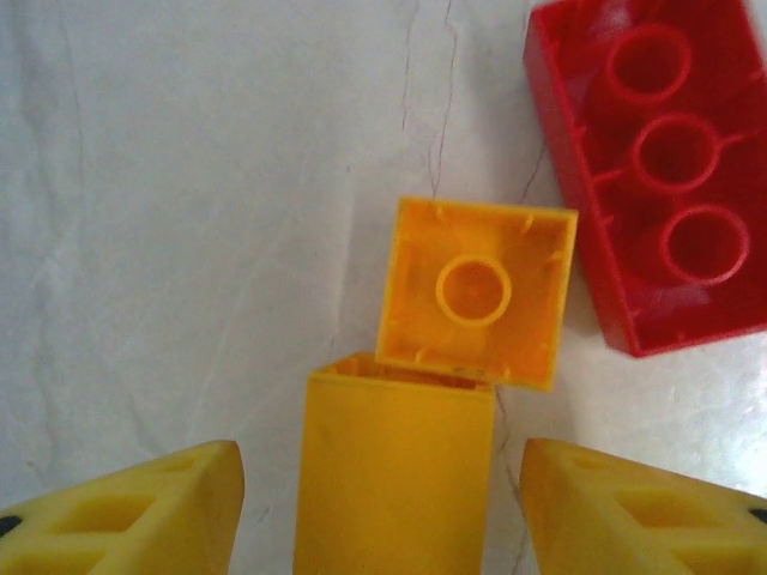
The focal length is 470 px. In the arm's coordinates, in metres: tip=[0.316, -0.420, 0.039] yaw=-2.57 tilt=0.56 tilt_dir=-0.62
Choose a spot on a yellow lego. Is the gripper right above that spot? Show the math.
Yellow lego: at (396, 473)
Where the gripper would land: (380, 467)
Gap right in the picture ~ 0.006 m
Gap up in the picture ~ 0.004 m
Picture right, in the arm's axes = (cos(yaw), sin(yaw)) = (cos(-2.57), sin(-2.57)) = (-0.841, -0.541)
Picture up, in the arm's axes = (-sin(yaw), cos(yaw)) = (0.541, -0.841)
Move = gap right * picture right + gap up * picture up = 0.006 * (-0.841, -0.541) + 0.004 * (0.541, -0.841) = (-0.003, -0.007) m
Target = tip + move = (0.316, -0.420) + (-0.003, -0.007) = (0.313, -0.427) m
Distance to move = sqrt((-0.003)**2 + (-0.007)**2) = 0.008 m
Lined up (within 0.02 m)? 0.008 < 0.02, so yes
